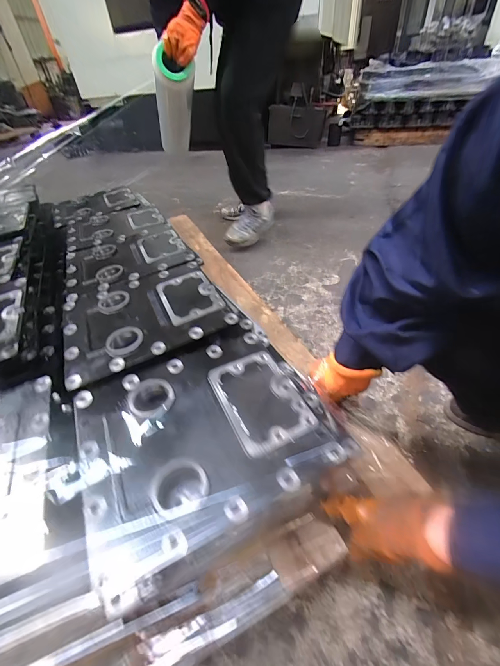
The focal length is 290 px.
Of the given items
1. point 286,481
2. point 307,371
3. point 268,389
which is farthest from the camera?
point 307,371

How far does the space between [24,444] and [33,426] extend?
0.022 metres

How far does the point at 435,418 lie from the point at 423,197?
1.715ft

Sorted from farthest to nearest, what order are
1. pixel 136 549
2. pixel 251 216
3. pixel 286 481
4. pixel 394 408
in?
1. pixel 251 216
2. pixel 394 408
3. pixel 286 481
4. pixel 136 549

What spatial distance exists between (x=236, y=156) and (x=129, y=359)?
906 millimetres

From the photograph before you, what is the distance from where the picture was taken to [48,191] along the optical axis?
2.133 m

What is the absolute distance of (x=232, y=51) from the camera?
1226mm

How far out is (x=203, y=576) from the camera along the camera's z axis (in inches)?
12.67

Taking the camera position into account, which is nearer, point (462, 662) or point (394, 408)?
point (462, 662)

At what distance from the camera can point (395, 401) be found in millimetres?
667

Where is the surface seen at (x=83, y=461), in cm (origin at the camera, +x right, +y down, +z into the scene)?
(-17.0, 13.1, 29.8)

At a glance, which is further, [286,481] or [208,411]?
[208,411]

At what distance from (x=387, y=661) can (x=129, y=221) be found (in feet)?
3.136

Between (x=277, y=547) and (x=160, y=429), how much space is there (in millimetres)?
201

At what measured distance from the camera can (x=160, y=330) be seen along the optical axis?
434mm

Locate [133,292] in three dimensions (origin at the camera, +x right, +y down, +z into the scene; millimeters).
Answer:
(-206, -72, 518)

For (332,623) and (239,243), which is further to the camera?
(239,243)

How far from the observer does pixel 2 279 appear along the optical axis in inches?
19.65

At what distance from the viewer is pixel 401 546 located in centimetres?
29.9

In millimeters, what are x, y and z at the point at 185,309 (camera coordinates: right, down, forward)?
(-101, -37, 462)

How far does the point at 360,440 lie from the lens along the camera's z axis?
46.0 centimetres

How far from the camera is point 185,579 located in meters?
0.312

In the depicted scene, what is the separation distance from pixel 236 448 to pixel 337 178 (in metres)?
2.445
